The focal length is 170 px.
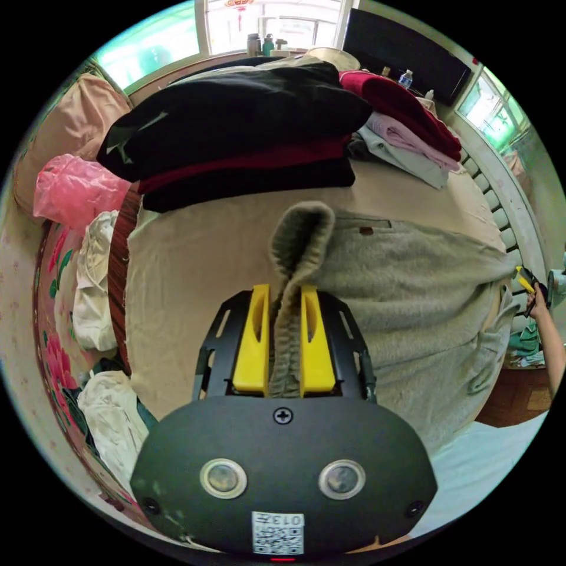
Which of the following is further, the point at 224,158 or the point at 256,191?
the point at 256,191

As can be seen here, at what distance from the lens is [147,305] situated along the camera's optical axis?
0.847ft

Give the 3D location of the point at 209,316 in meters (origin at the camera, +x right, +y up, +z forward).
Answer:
(-0.130, -0.047, 0.262)

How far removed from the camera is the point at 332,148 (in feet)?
0.752

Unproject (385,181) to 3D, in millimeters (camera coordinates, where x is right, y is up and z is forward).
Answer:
(265, 282, 335)

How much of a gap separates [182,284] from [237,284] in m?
0.108

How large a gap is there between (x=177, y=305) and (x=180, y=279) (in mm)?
47

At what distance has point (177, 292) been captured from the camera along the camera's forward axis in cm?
26.6

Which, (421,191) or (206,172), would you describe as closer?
(206,172)

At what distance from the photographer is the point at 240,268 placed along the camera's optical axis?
0.278 meters

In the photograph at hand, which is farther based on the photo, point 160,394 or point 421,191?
point 421,191

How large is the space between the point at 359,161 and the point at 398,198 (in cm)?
14.3

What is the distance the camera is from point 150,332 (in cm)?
25.0

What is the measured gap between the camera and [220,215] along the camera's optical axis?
29.5 centimetres

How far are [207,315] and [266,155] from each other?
29.3 cm

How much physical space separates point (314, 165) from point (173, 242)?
1.030 ft

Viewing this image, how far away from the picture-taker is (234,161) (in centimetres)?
22.9

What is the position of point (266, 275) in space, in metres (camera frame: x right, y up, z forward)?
(-0.032, 0.023, 0.278)

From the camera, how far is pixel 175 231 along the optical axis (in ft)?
0.936

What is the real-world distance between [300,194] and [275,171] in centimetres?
7.4

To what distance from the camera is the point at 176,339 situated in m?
0.252
